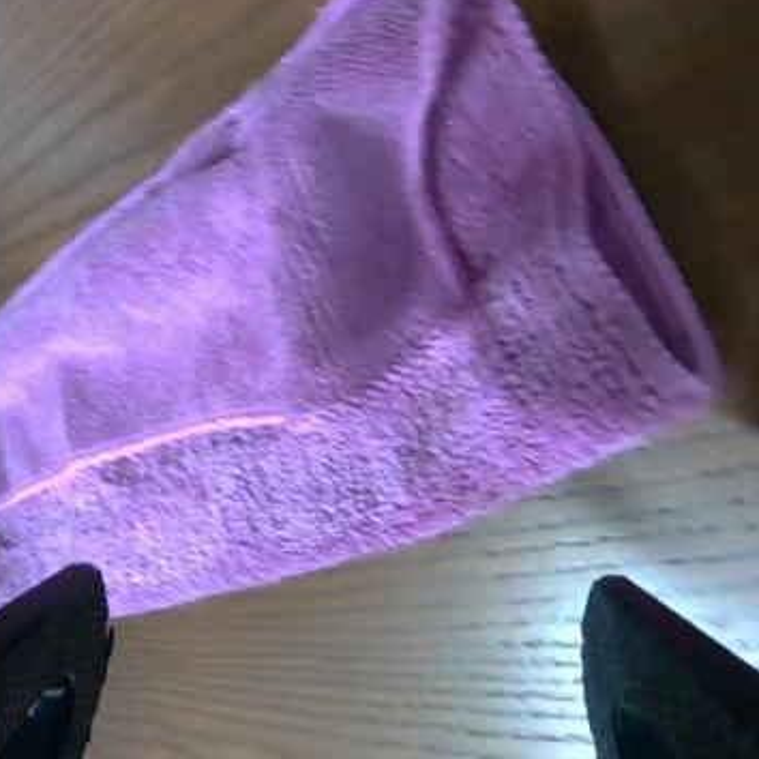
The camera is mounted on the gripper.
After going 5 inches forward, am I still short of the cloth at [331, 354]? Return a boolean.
false
